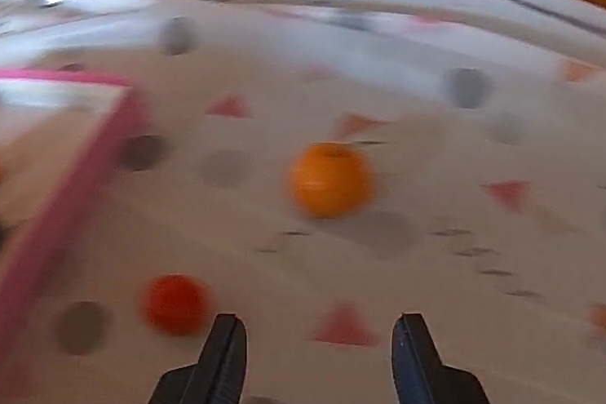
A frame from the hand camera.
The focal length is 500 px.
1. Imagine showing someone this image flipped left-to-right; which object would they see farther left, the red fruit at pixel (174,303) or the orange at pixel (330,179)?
the orange
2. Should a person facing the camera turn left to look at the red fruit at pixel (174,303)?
no
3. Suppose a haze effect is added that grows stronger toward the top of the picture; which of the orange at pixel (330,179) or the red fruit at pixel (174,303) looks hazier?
the orange
